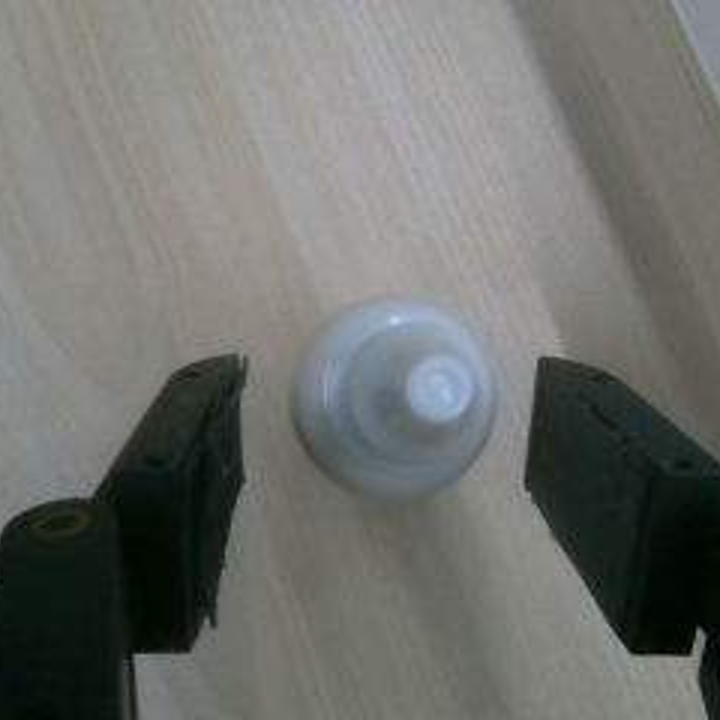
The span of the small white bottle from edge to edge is 4.3 cm.
